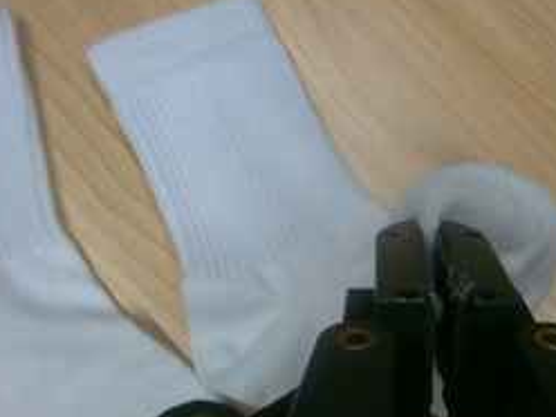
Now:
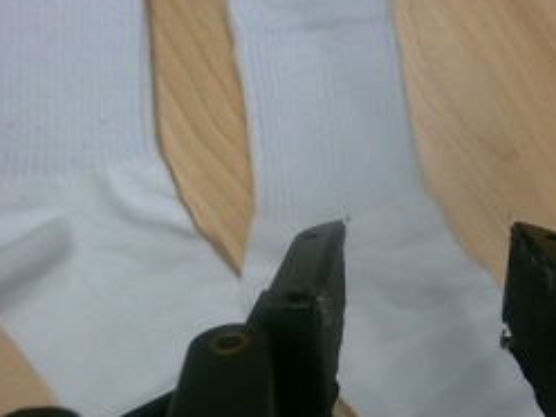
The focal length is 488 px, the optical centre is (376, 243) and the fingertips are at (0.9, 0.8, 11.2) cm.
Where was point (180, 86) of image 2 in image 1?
[79, 155]
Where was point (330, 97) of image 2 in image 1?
[232, 129]
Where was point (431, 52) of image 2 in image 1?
[349, 69]
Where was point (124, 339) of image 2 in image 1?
out of view
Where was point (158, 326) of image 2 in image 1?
out of view
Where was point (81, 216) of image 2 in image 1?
out of view
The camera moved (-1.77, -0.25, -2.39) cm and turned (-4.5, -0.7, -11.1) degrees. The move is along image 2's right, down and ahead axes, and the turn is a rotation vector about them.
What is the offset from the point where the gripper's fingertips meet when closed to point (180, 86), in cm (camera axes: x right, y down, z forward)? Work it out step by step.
Same point in image 1: (79, 155)
Lens distortion: small
Without the rotation = (79, 155) rotated by (4.5, 0.7, 11.1) degrees = (107, 59)
Shift in x = 107 − 180 = -73 px
Pixels from centre = 107 − 376 = -269 px
Depth = (focal length × move right − pixels from centre × move ahead) / shift = (488 × (-1.77) − (-269) × (-2.39)) / (-73) = (-863.76 − 642.91) / (-73) = -1506.67 / (-73) = 20.6 cm
Right of the camera = (x − centre x) × depth / focal length = (180 − 376) × 20.6 / 488 = -8.3 cm
Down from the camera = (y − centre y) × depth / focal length = (86 − 243) × 20.6 / 488 = -6.6 cm
From the fingertips = (right, down, depth) − fingertips = (-8.3, -6.6, 20.6) − (0.9, 0.8, 11.2) = (-9.2, -7.4, 9.4) cm
Between the fingers? no
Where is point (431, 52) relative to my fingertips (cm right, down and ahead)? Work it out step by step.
Same point in image 1: (349, 69)
Lens distortion: small
Without the rotation = (349, 69) rotated by (4.5, 0.7, 11.1) degrees = (393, 23)
Shift in x = 393 − 431 = -38 px
Pixels from centre = 393 − 376 = 17 px
Depth = (focal length × move right − pixels from centre × move ahead) / shift = (488 × (-1.77) − 17 × (-2.39)) / (-38) = (-863.76 − (-40.63)) / (-38) = -823.13 / (-38) = 21.7 cm
Right of the camera = (x − centre x) × depth / focal length = (431 − 376) × 21.7 / 488 = 2.4 cm
Down from the camera = (y − centre y) × depth / focal length = (52 − 243) × 21.7 / 488 = -8.5 cm
From the fingertips = (right, down, depth) − fingertips = (2.4, -8.5, 21.7) − (0.9, 0.8, 11.2) = (1.5, -9.3, 10.5) cm
Between the fingers? no
